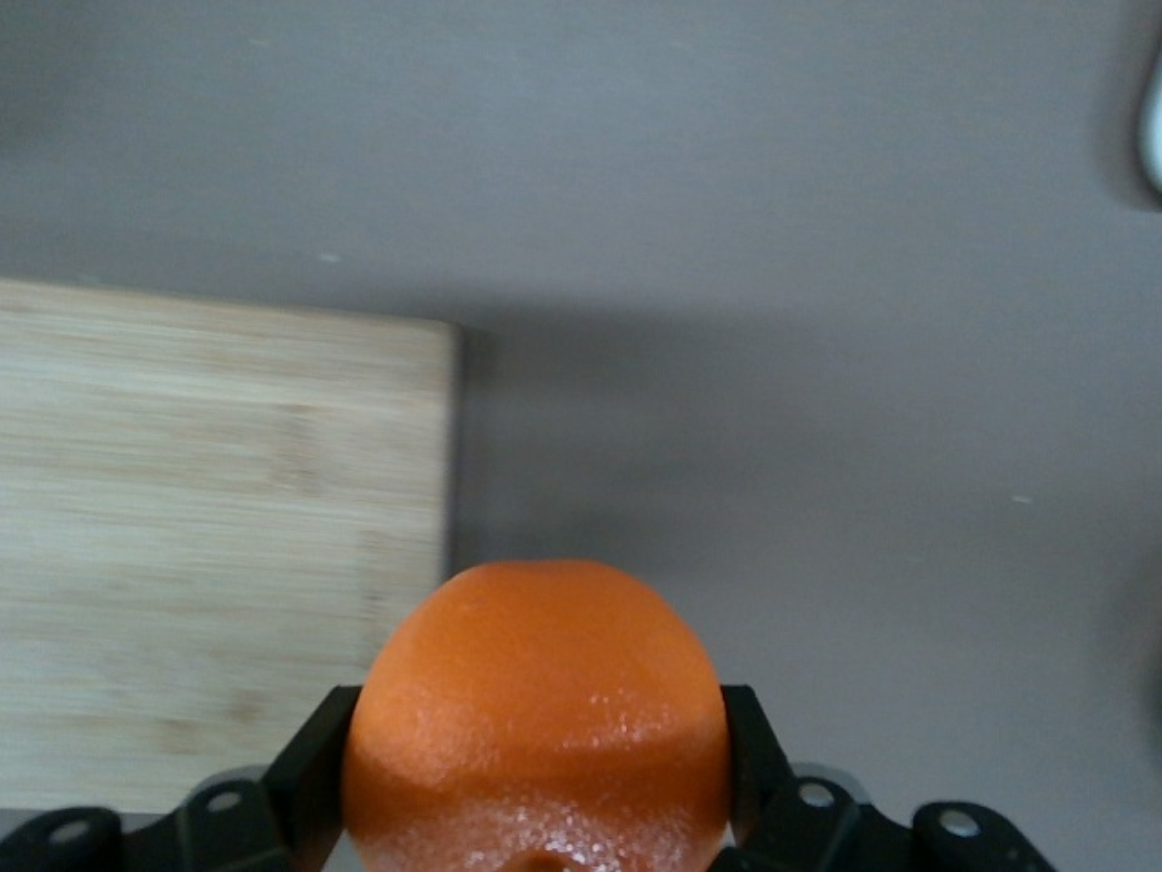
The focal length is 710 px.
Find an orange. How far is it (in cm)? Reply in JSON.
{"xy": [538, 725], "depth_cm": 11.7}
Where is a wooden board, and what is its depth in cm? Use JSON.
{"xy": [224, 473], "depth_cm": 27.1}
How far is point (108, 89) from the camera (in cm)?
23.6
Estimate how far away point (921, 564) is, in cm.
31.8
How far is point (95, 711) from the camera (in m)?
0.301
